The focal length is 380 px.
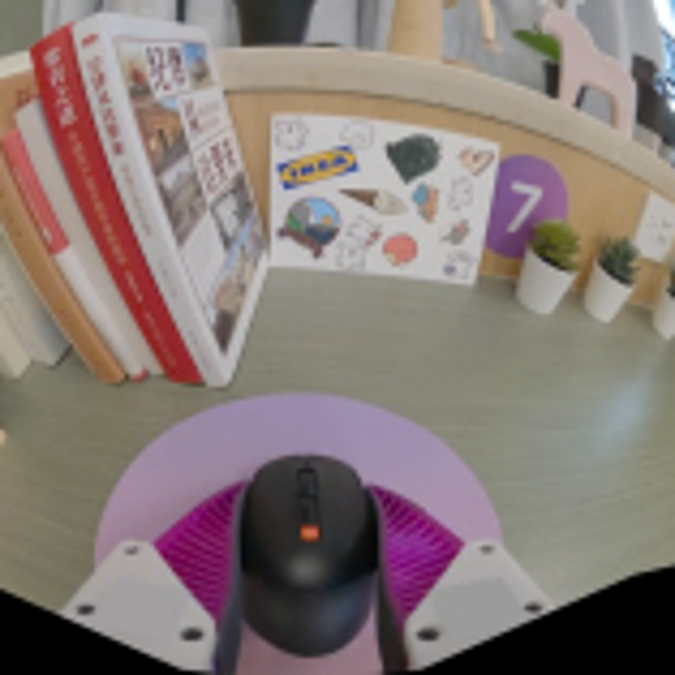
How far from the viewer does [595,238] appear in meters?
0.351

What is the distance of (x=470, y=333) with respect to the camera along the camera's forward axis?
32.0 centimetres

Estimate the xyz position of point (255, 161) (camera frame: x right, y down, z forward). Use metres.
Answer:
(-0.071, -0.161, 0.311)

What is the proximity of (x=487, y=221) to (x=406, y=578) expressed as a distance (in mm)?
348

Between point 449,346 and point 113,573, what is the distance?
0.284 metres

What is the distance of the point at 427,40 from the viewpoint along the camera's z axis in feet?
0.907

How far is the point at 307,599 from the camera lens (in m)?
0.102

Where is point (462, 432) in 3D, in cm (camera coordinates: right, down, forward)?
(8.7, 6.4, 24.4)

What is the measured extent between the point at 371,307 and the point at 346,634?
0.265 metres

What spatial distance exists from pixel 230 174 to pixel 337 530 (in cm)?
26.8

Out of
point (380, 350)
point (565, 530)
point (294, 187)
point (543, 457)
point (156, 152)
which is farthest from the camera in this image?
point (294, 187)

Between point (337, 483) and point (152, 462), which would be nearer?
point (337, 483)

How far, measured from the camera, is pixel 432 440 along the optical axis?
229 millimetres

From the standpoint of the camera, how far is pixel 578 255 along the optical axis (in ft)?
1.213

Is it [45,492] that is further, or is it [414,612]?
[45,492]

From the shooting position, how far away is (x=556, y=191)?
32.1cm

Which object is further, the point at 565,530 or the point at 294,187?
the point at 294,187

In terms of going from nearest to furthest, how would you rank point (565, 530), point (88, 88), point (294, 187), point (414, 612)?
point (414, 612) → point (88, 88) → point (565, 530) → point (294, 187)

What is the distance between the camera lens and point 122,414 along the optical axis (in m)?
0.225

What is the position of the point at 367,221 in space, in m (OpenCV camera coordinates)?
(0.030, -0.109, 0.342)

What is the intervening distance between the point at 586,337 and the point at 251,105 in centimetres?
39.9

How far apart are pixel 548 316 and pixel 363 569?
1.112 feet

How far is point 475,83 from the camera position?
0.258 metres
